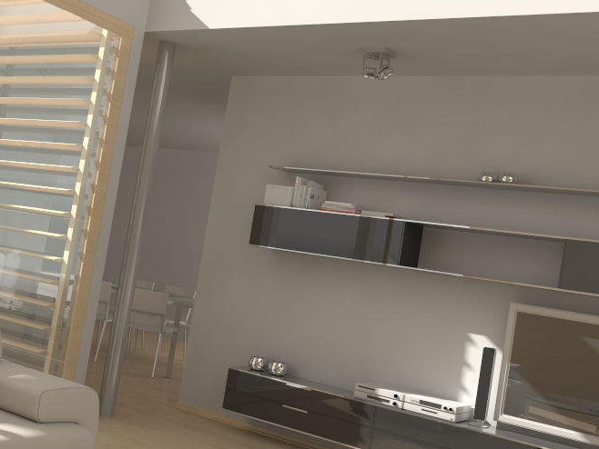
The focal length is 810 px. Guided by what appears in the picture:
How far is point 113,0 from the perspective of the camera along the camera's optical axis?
5310 mm

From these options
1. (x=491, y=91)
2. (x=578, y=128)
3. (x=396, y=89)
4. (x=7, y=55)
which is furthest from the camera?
(x=396, y=89)

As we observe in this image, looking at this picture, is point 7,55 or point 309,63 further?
point 309,63

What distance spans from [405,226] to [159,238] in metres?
7.03

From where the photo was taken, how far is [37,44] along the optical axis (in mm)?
4833

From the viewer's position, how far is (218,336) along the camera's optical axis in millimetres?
6267

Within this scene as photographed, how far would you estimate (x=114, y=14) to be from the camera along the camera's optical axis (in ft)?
17.5

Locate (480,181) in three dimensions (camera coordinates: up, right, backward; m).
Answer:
(0.28, 1.16, -5.23)

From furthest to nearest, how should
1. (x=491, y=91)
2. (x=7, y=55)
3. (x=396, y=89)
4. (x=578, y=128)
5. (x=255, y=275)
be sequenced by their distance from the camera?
(x=255, y=275) → (x=396, y=89) → (x=491, y=91) → (x=578, y=128) → (x=7, y=55)

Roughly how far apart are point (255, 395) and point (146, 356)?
3.63 metres

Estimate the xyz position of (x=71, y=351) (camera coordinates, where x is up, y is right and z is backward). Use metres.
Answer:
(-0.84, -1.52, -5.31)

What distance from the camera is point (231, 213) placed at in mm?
6360

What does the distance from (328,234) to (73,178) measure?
5.70 ft

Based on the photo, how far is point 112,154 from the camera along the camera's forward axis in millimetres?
5446

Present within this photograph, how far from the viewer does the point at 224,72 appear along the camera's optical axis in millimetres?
6444

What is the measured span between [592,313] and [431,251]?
109cm

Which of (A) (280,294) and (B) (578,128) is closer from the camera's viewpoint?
(B) (578,128)

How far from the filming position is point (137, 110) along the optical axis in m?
8.90

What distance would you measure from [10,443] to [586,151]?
3.70m

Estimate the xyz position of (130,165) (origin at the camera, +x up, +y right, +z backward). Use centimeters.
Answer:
(90, -258, -1223)

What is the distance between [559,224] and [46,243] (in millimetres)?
3198

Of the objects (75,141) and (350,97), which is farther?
(350,97)

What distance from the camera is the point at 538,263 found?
508 cm
